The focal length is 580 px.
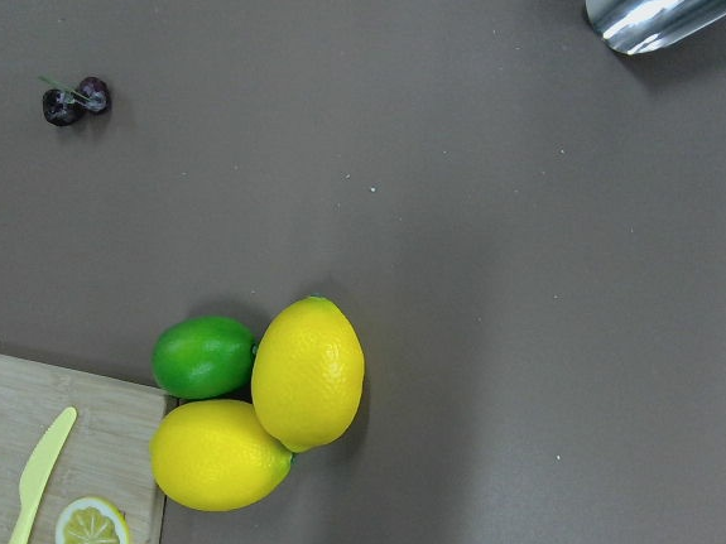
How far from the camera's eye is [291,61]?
1.321ft

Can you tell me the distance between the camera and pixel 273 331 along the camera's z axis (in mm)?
348

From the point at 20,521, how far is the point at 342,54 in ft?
1.32

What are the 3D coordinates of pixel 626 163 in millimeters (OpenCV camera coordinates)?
(154, -63, 340)

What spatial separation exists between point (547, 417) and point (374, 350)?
113 mm

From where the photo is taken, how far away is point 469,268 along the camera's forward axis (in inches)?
14.26

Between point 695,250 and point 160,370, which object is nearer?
point 695,250

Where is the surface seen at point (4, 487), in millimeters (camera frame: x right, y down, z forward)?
(-266, 160, 433)

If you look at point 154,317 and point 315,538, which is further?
point 154,317

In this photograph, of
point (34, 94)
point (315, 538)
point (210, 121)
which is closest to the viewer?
point (315, 538)

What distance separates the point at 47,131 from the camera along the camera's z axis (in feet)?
1.50

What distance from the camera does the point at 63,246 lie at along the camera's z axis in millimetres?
450

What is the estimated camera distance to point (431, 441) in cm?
36.4

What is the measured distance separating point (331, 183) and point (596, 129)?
0.17 meters

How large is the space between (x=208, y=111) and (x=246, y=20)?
6.9 centimetres

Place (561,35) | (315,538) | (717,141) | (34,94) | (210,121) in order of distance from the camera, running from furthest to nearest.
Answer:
1. (34,94)
2. (210,121)
3. (315,538)
4. (561,35)
5. (717,141)

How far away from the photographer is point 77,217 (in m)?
0.45

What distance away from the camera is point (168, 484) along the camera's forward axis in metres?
0.35

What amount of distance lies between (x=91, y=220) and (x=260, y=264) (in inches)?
5.67

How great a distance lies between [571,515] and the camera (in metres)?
0.34

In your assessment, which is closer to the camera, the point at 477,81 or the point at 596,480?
the point at 596,480

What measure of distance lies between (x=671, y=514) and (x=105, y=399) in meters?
0.37

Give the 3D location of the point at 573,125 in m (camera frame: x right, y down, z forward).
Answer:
(0.126, -0.088, 0.349)
